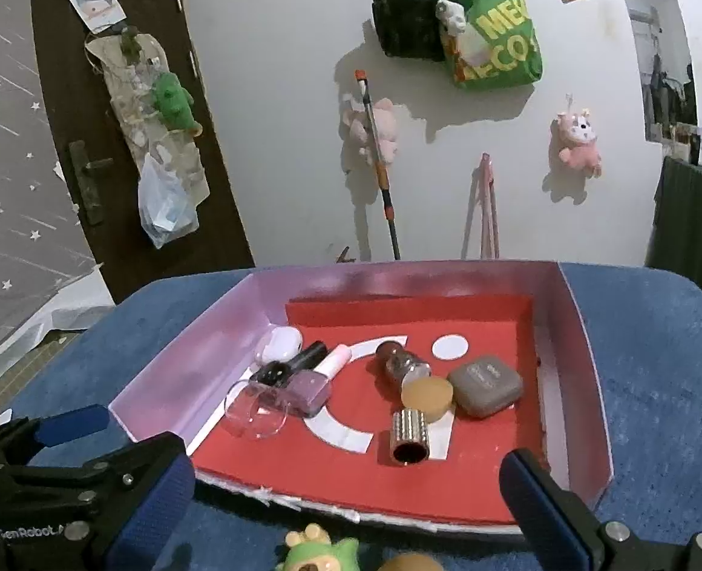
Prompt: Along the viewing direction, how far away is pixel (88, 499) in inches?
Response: approx. 3.2 inches

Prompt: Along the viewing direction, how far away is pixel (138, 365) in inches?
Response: approx. 16.3 inches

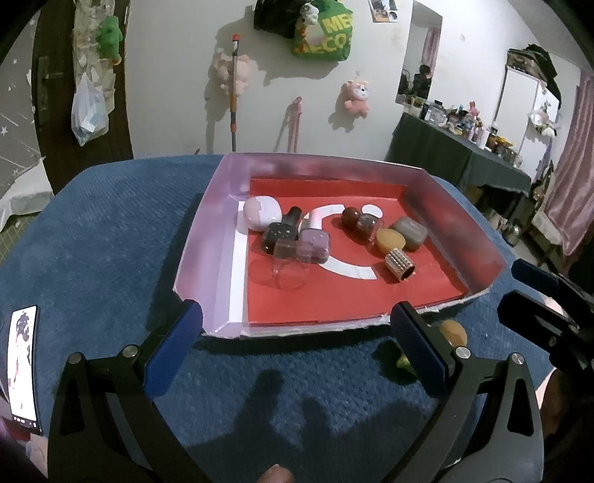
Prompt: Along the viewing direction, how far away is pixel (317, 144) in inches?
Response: approx. 56.3 inches

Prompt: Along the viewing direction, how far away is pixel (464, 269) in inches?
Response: approx. 9.6 inches

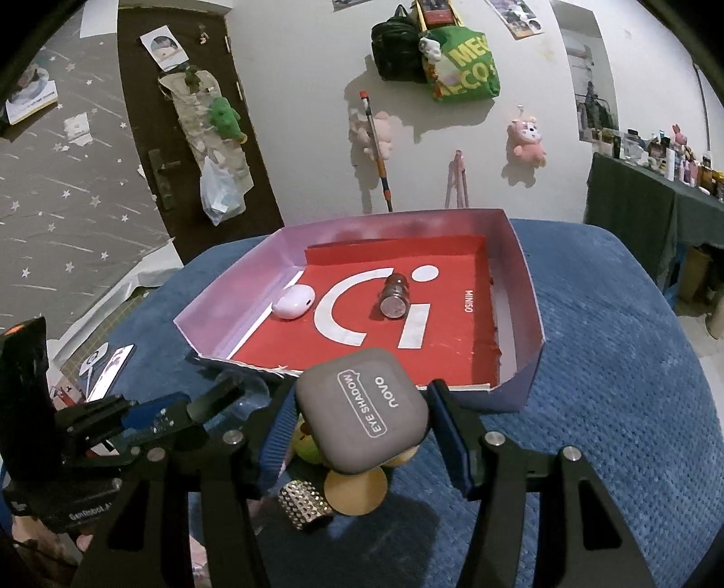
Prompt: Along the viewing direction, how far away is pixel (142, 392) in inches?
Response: approx. 10.6 inches

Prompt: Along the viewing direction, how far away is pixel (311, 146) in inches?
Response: approx. 50.7 inches

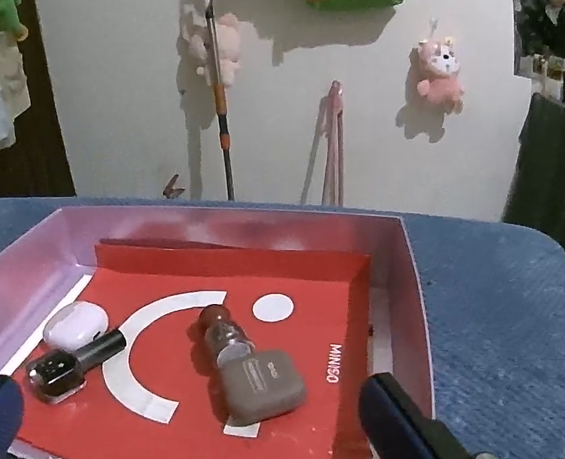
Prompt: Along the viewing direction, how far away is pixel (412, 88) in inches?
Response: approx. 52.5 inches

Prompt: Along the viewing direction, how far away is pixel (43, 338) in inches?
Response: approx. 11.3 inches

